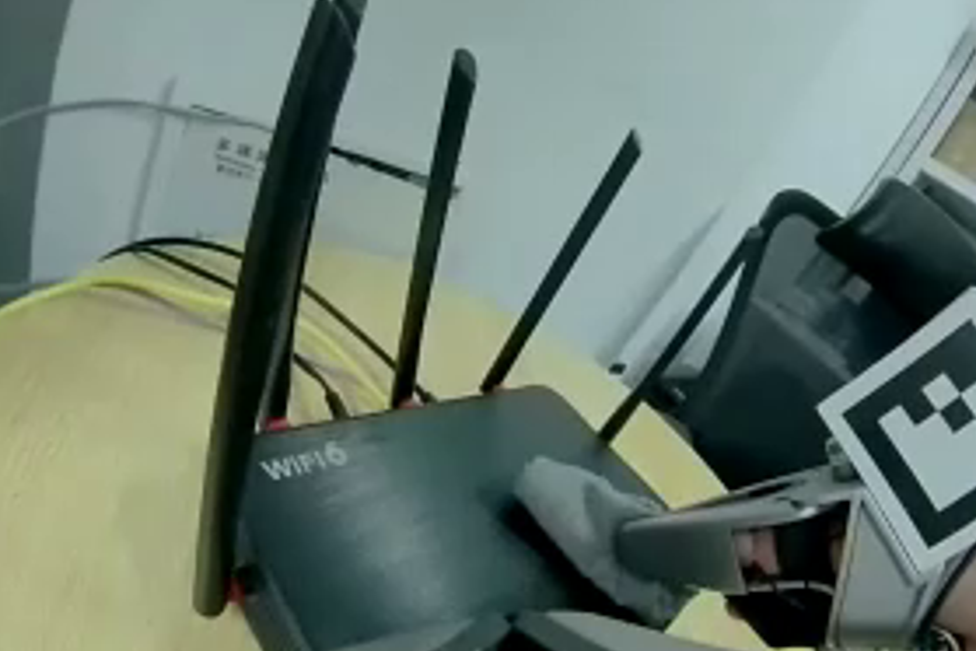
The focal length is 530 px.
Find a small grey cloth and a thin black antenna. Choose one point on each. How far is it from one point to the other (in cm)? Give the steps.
Small grey cloth: at (575, 505), depth ≈ 26.2 cm
Thin black antenna: at (631, 152), depth ≈ 29.4 cm
Gap in the image plane ≈ 19.8 cm
Depth gap = 29.4 − 26.2 = 3.2 cm
Total distance = √(gap in the image plane² + depth gap²) = √(19.8² + 3.2²) = 20.1 cm
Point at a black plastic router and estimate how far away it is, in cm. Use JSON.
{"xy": [351, 530], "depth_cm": 20.6}
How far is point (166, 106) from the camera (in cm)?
37.4
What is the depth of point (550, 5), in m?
0.494
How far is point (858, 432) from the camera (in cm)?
15.0
